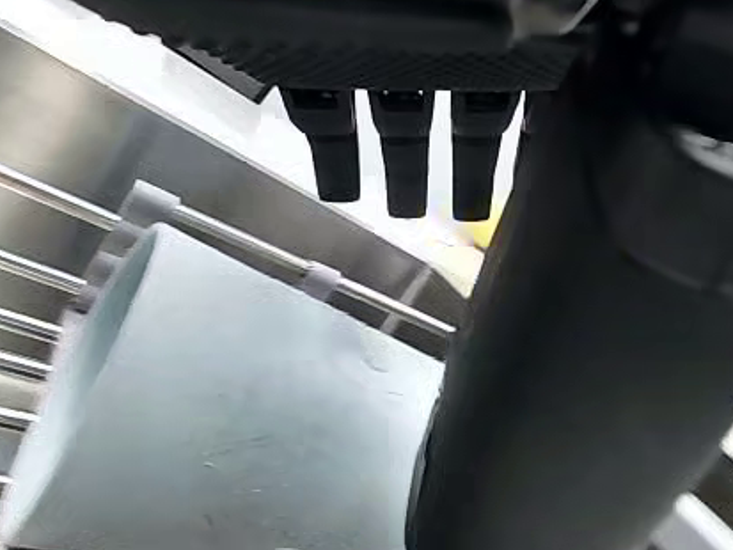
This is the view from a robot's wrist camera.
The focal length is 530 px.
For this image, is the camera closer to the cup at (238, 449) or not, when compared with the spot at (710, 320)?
No
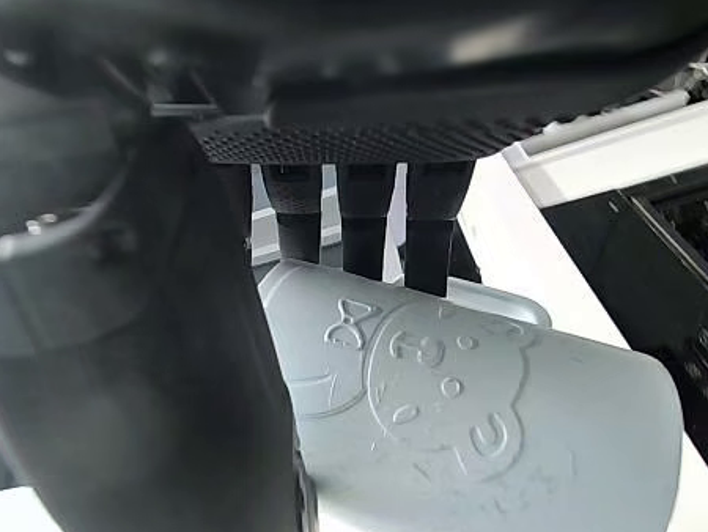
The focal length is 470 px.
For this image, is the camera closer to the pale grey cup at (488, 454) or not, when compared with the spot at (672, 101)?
Yes
